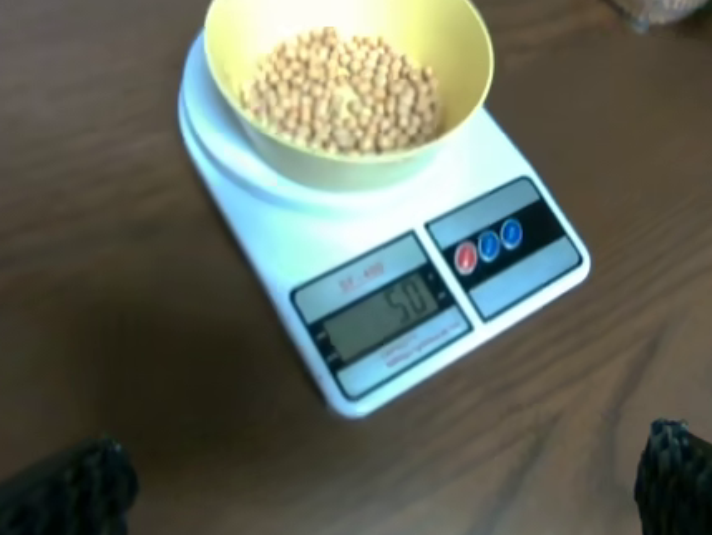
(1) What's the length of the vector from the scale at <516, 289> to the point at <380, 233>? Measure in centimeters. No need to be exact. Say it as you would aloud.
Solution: seven centimetres
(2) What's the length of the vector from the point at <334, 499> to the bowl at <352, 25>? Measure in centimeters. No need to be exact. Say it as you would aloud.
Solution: twenty-three centimetres
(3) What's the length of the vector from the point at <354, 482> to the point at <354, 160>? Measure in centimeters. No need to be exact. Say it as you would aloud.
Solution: thirteen centimetres
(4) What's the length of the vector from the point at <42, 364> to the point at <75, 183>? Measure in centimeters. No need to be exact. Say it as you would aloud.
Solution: nine centimetres
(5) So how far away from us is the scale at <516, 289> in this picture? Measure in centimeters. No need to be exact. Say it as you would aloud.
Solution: twenty-six centimetres
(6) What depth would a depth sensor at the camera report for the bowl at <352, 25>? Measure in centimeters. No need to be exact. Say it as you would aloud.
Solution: twenty-seven centimetres
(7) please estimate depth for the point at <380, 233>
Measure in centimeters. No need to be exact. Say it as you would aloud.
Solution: twenty-six centimetres
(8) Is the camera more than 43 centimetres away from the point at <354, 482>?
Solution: nope
